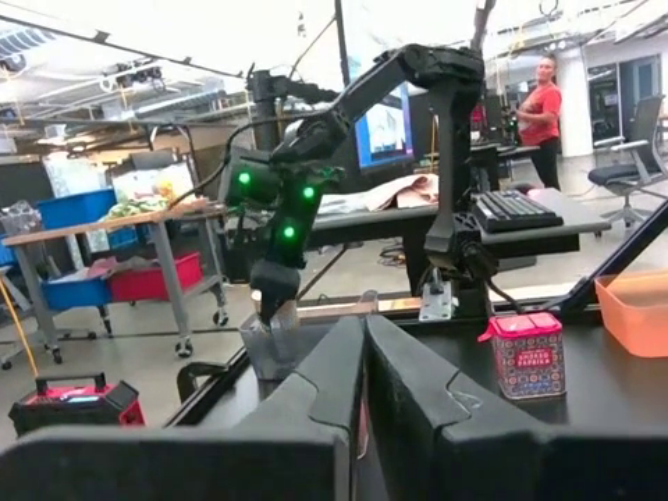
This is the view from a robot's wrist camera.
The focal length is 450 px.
<question>How far left or right of the fingertips is the small red tin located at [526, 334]?
A) right by 20.8 centimetres B) left by 20.8 centimetres</question>
<answer>A</answer>
<question>Along the direction of approach, how far does the small red tin lie ahead of the tips?
A) 32.6 centimetres B) 22.4 centimetres</question>
<answer>A</answer>
<question>how much up/down does the arm need to go, in the gripper frame, to face the small red tin straight on
A) up by 18.8 centimetres B) down by 18.8 centimetres</question>
<answer>B</answer>
